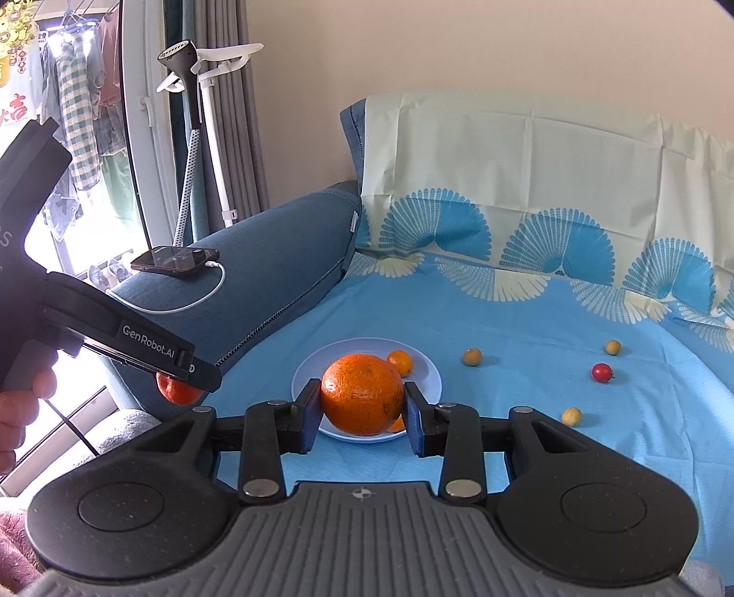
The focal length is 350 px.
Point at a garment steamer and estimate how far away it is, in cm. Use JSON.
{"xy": [182, 59], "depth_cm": 58.3}
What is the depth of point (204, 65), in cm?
64.6
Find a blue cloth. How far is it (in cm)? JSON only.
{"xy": [419, 299], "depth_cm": 65.1}
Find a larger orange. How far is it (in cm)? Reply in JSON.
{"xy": [360, 386], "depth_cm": 11.9}
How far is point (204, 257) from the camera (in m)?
0.457
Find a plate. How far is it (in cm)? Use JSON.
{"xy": [424, 374], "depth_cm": 46.1}
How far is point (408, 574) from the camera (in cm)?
3.8
